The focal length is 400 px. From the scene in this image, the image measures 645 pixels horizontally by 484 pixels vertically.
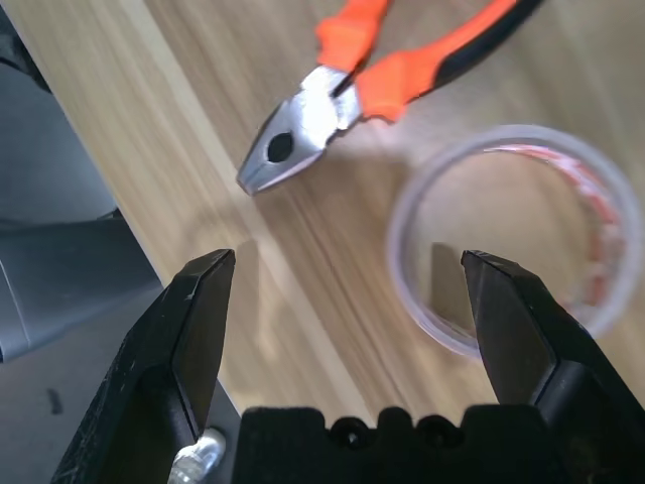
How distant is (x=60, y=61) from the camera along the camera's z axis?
164mm

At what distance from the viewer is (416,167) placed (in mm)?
158

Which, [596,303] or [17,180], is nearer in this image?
[596,303]

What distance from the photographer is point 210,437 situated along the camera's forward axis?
31.31 inches

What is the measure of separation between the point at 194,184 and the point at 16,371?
1303 millimetres

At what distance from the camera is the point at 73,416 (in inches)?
43.22

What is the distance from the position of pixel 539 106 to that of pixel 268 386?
0.520 ft

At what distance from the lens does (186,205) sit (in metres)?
0.167

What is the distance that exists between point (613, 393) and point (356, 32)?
0.125 meters

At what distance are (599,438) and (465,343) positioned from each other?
9.3 cm

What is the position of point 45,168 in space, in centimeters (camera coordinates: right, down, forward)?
(-58.6, -14.8, 84.6)

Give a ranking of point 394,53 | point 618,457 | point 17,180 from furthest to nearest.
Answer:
point 17,180 → point 394,53 → point 618,457

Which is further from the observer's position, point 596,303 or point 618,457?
point 596,303

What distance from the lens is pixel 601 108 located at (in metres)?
0.148

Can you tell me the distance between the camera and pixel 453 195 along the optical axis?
0.158 meters

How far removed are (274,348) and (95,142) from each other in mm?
116

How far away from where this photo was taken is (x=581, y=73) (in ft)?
0.484

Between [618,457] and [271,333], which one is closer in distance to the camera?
[618,457]

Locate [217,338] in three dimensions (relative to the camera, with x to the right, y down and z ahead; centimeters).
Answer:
(-2.8, 2.7, 10.8)

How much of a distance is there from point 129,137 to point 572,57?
17.5cm

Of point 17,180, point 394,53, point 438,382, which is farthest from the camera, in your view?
point 17,180

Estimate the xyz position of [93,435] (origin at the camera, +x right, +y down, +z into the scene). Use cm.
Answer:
(-3.6, 3.2, 6.3)

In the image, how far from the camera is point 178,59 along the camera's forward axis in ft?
0.524
